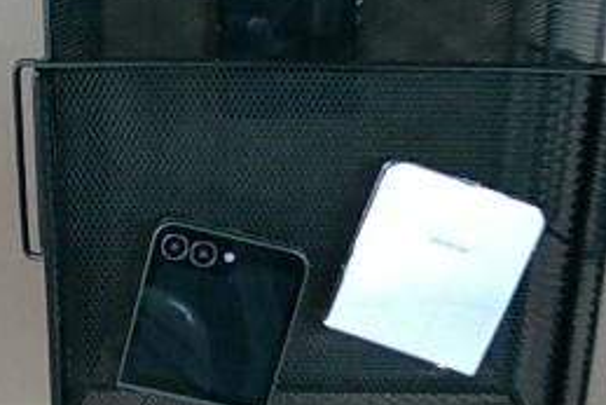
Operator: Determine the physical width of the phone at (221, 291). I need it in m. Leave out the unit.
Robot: 0.071
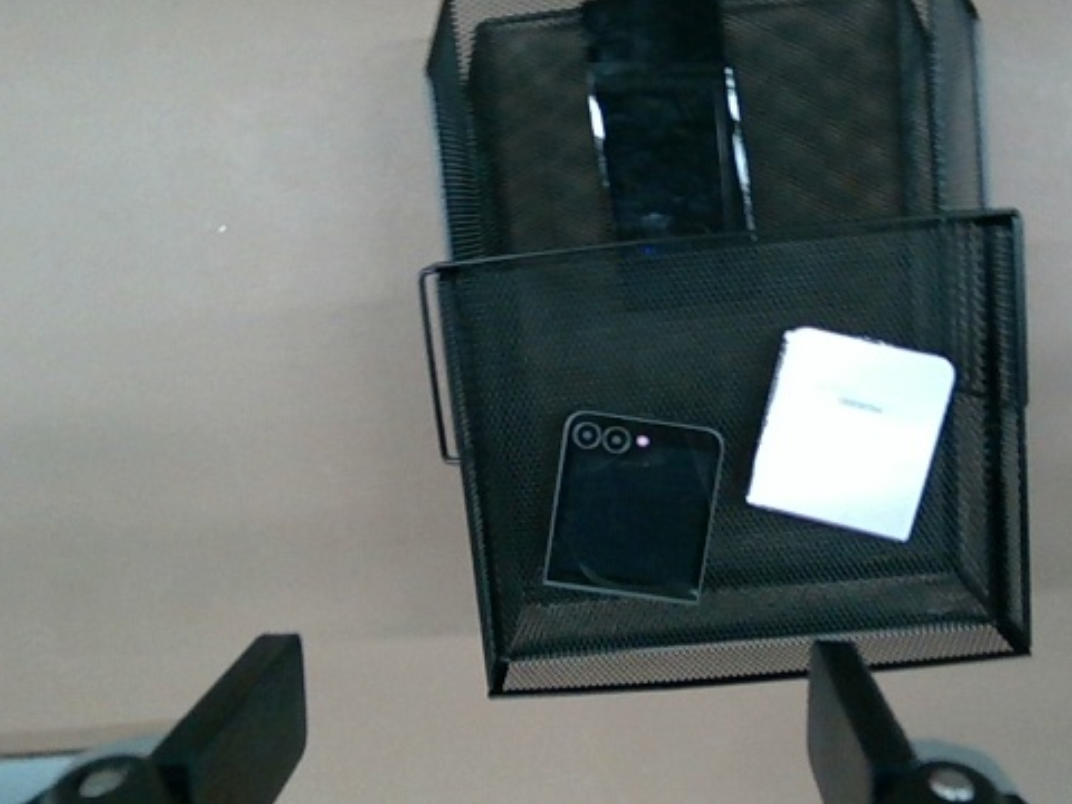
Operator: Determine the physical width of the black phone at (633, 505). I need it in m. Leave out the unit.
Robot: 0.069
